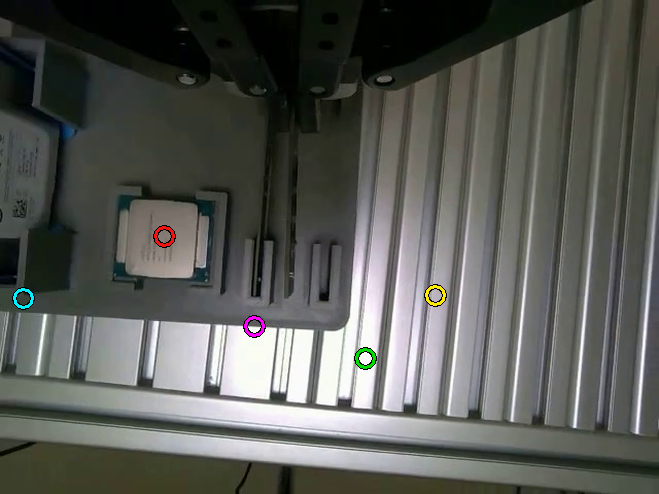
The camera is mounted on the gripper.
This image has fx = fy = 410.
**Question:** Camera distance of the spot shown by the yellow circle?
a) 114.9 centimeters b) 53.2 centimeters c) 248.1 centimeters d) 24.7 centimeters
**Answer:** d

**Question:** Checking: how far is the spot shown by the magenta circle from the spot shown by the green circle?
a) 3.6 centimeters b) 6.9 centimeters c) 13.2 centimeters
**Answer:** b

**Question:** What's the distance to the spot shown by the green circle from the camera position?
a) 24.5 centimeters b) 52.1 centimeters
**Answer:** a

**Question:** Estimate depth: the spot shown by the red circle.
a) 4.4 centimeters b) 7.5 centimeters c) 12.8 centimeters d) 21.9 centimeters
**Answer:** d

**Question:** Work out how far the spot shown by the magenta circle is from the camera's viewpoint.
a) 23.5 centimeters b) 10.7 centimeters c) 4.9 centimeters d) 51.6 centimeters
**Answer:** a

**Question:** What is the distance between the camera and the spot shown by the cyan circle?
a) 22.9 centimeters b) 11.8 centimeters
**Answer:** a

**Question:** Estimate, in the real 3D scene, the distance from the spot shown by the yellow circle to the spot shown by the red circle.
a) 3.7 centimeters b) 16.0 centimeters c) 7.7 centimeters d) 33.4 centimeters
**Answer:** b

